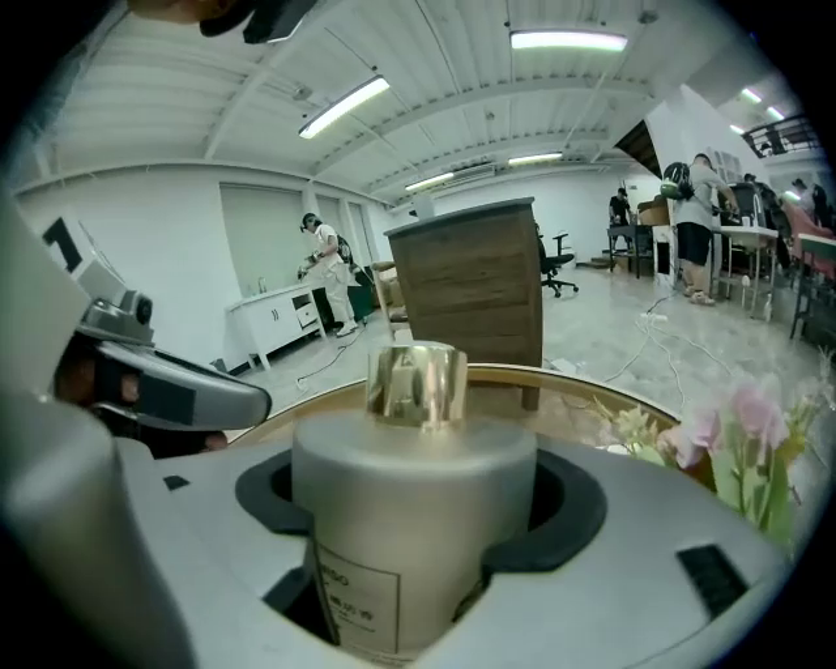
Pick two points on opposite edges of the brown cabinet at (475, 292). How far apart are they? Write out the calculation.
Actual span ≈ 45.0 cm
Edge pixels: (406, 305), (539, 280)
Span in pixels = √((539 - 406)² + (305 - 280)²) = 135 px
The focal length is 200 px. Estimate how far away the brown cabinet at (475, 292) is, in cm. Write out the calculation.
Distance from the camera = focal length · actual span / span in pixels = 200 · 45.0 / 135 = 66.7 cm
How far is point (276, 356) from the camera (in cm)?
227.0
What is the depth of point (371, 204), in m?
4.469
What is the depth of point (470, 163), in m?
3.615
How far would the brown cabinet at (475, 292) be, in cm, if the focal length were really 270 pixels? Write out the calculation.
Distance from the camera = focal length · actual span / span in pixels = 270 · 45.0 / 135 = 90.0 cm
